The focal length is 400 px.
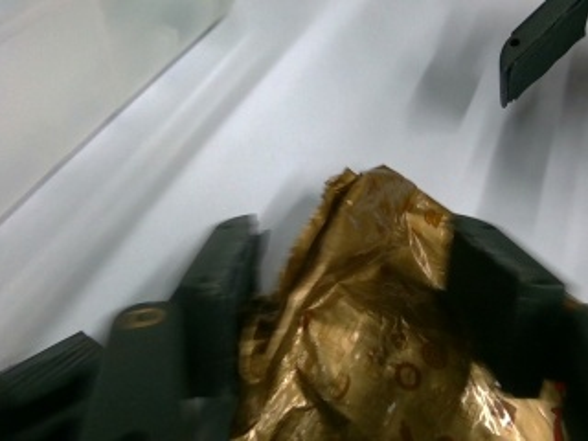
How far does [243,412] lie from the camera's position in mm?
69

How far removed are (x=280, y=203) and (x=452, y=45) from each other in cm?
13.4

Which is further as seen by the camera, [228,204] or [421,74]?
[421,74]

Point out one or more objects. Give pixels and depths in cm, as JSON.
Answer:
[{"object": "crumpled gold foil", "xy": [368, 304], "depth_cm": 8.0}]

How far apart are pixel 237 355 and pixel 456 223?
5.4 centimetres

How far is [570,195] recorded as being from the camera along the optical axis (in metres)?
0.166

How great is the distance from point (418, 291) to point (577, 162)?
14.6cm

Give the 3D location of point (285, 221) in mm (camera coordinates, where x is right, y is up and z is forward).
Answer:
(-2, 0, 129)

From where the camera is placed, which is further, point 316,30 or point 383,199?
point 316,30

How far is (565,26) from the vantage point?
0.131m

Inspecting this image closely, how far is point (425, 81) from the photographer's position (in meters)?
0.177

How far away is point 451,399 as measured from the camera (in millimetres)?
78

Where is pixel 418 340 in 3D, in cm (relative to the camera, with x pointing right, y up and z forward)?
(2.4, -2.4, 7.7)

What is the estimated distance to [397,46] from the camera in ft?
0.601

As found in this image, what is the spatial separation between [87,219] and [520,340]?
110 millimetres

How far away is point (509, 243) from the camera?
0.077 m

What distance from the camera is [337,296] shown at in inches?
3.11

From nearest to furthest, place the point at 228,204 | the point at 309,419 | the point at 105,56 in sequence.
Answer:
1. the point at 309,419
2. the point at 105,56
3. the point at 228,204
